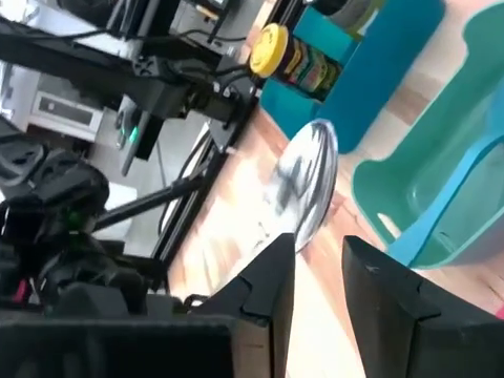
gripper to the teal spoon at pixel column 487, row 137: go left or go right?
Right
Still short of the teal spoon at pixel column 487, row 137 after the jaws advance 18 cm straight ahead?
No
